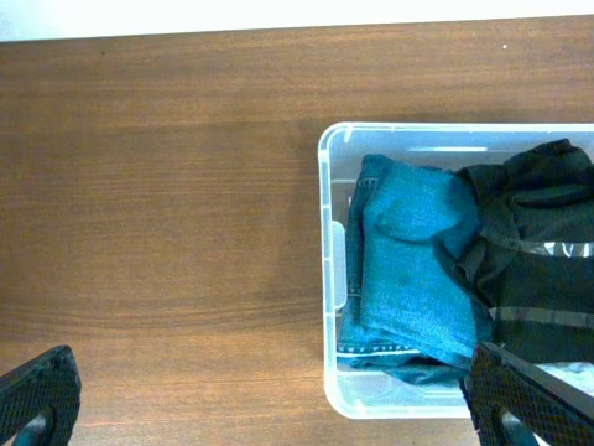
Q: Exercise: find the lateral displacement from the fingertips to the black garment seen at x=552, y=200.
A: 257 millimeters right.
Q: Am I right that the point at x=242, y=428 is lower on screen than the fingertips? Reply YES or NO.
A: YES.
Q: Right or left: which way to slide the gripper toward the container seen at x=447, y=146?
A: Right.
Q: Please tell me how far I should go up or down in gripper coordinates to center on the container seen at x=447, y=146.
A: 45 millimeters down.
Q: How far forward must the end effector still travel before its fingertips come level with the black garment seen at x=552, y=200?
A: 275 millimeters.
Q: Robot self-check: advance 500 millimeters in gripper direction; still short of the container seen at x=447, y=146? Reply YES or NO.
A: NO.
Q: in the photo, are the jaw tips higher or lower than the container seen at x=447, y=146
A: Lower.
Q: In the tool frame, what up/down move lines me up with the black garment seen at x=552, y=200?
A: 72 millimeters down.
